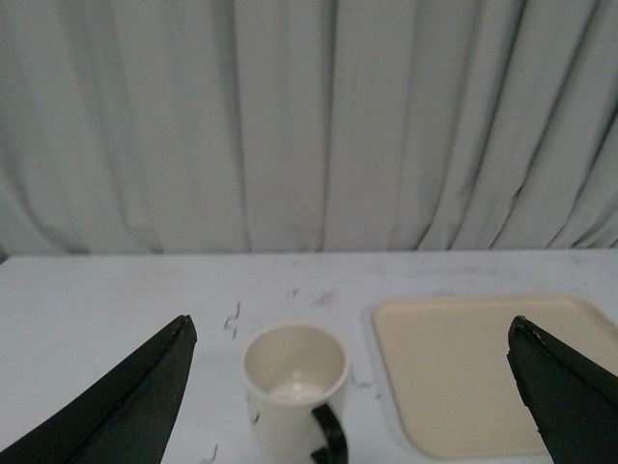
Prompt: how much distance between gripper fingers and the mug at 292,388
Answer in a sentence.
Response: The gap between the jaw tips and the mug at 292,388 is about 329 millimetres.

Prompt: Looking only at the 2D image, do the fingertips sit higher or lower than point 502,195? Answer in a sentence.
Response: The fingertips are lower in the 2D image.

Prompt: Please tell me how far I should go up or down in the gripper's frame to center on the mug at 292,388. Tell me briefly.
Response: Move the gripper 267 millimetres down.

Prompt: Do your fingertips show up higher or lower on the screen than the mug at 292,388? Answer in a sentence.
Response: The fingertips are higher in the image.

